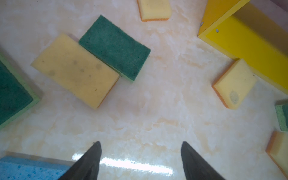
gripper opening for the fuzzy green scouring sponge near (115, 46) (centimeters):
6.9
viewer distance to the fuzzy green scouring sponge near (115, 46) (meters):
0.187
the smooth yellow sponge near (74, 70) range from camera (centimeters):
16.5
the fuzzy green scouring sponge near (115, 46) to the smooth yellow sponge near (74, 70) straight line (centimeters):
7.9
